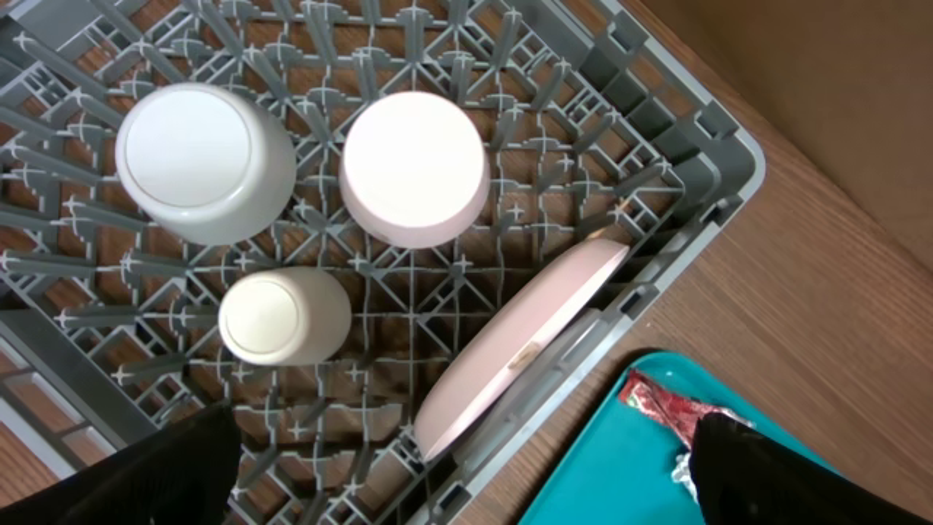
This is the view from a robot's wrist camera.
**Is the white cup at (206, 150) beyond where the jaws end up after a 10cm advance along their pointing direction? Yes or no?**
Yes.

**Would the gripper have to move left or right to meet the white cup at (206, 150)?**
left

